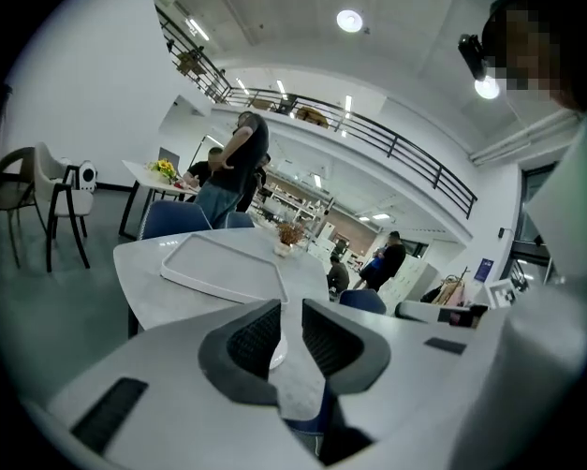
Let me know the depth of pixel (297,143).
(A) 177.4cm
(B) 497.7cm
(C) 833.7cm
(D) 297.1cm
D
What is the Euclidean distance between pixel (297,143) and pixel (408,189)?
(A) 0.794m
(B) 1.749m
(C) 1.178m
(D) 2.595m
D
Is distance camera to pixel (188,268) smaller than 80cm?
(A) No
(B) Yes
B
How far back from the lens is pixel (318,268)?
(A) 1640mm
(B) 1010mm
B
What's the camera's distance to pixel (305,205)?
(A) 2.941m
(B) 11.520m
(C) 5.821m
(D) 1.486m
A
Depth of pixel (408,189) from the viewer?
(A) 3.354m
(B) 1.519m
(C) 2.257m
C
